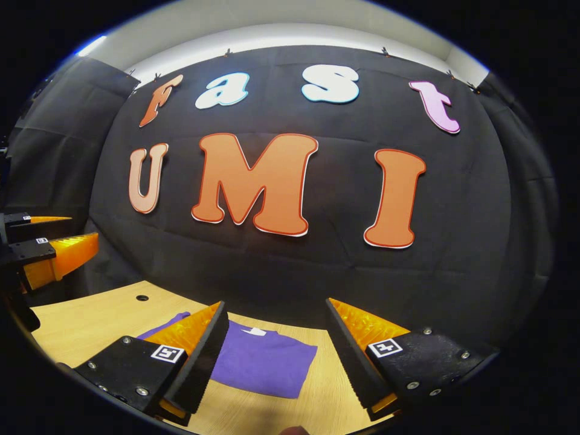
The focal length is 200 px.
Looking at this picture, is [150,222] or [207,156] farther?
[150,222]

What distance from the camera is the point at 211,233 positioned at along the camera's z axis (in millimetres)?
559

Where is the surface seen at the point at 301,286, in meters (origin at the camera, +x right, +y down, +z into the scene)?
(0.038, 0.235, 0.550)

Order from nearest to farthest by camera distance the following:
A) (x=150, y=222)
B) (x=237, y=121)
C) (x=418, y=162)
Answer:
(x=418, y=162)
(x=237, y=121)
(x=150, y=222)

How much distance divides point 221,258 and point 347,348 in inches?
21.98

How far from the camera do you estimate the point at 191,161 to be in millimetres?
548

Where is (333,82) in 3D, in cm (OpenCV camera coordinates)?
(14.9, -47.2, 45.0)

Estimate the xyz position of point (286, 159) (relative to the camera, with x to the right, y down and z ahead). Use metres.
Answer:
(-0.007, -0.169, 0.476)

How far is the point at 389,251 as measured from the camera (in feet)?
1.585

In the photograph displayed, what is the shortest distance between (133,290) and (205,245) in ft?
1.528

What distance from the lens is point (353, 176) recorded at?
46.4 centimetres

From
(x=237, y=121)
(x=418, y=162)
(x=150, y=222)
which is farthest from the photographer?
(x=150, y=222)

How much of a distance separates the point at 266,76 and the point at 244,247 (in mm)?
639

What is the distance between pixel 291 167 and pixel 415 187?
0.345 m

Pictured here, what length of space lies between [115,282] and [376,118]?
120.3 cm

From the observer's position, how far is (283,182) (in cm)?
48.8

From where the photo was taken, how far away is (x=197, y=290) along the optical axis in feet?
2.078

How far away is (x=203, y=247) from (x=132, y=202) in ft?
1.294

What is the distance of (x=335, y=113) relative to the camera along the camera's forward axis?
45.5cm

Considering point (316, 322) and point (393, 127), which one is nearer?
point (393, 127)

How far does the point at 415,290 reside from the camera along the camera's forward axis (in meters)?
0.490

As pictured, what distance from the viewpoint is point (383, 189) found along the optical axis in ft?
1.498

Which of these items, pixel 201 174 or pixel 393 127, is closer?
pixel 393 127
